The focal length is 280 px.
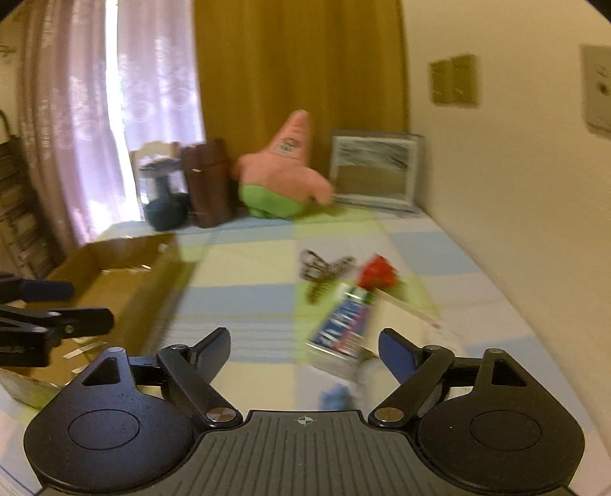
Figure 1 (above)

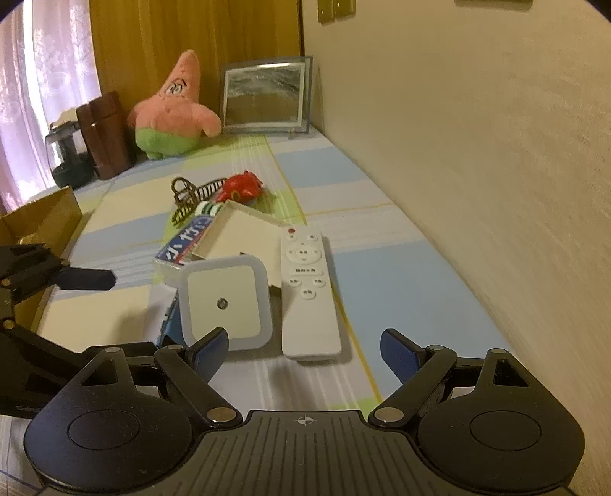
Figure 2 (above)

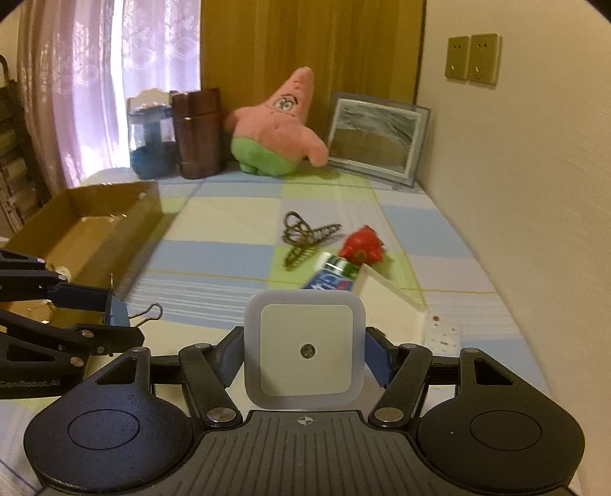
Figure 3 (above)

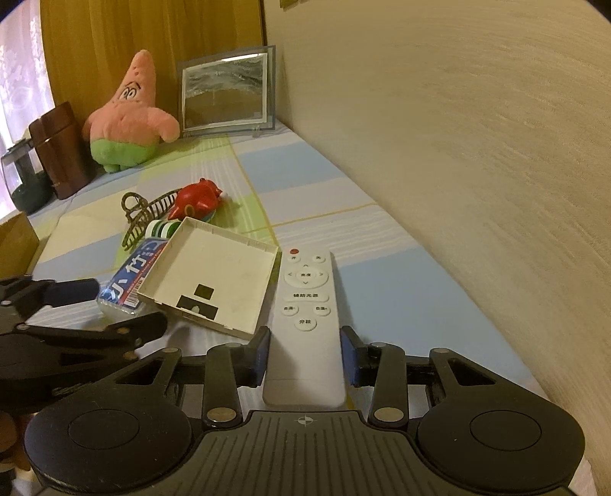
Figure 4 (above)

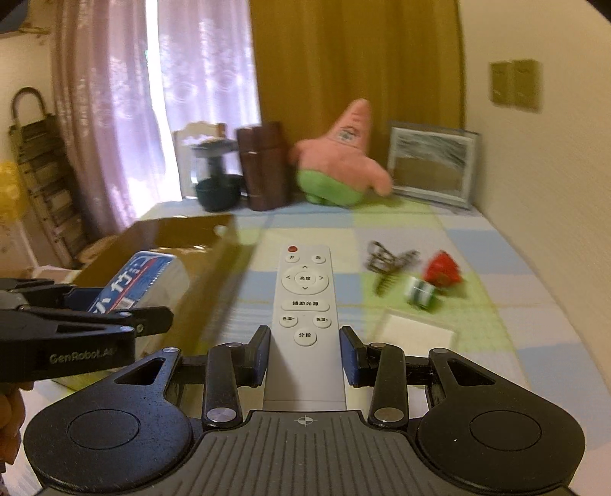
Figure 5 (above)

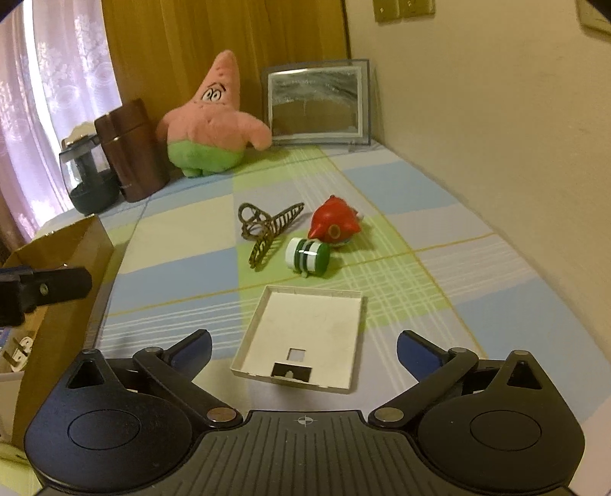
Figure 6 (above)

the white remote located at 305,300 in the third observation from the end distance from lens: 16 cm.
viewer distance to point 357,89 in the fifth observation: 56 cm.
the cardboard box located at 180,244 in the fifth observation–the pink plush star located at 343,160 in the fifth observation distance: 36 cm.
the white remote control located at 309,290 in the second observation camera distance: 22 cm.
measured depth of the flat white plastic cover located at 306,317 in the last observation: 23 cm.
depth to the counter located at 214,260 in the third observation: 35 cm.
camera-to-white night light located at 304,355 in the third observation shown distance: 13 cm.
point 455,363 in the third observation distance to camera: 8 cm.
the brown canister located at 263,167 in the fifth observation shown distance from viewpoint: 59 cm.
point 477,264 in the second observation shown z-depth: 22 cm.
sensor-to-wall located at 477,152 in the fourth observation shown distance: 15 cm.
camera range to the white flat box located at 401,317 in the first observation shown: 29 cm.
